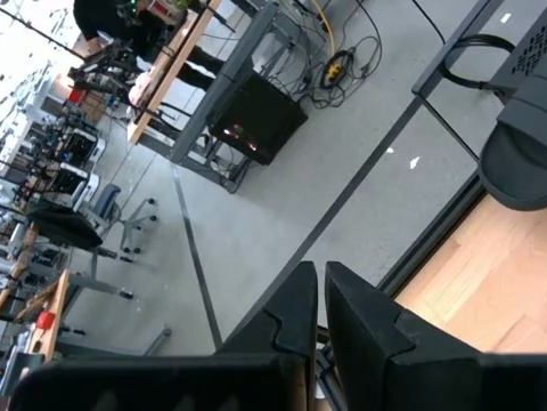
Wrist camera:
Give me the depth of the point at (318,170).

218.1cm

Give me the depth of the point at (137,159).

477.4cm

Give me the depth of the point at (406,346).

5.8cm

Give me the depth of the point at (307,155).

234.3cm

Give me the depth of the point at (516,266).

36.2cm

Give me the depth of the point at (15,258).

322.1cm

